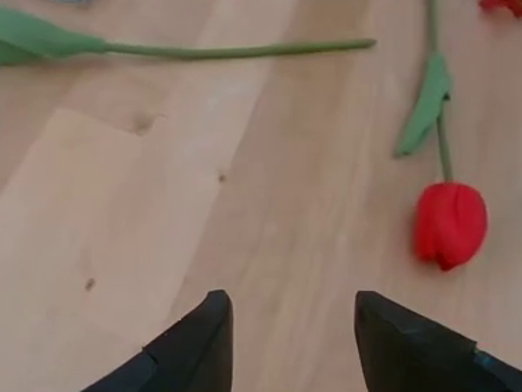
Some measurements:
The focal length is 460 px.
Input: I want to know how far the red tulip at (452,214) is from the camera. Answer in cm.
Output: around 23.0 cm
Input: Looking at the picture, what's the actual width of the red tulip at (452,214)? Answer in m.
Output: around 0.036 m
